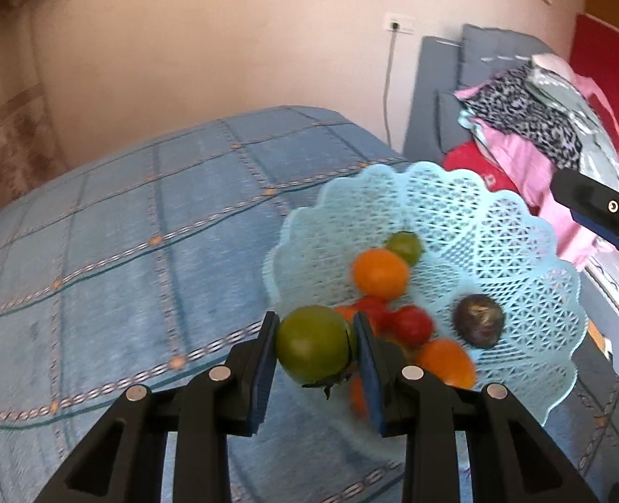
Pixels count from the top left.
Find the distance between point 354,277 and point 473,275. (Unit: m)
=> 0.106 m
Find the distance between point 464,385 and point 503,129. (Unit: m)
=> 1.319 m
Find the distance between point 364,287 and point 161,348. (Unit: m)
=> 0.155 m
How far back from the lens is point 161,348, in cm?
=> That's 18.2 cm.
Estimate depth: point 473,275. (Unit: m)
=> 0.209 m.
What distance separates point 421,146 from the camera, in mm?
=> It's about 1423 mm away.
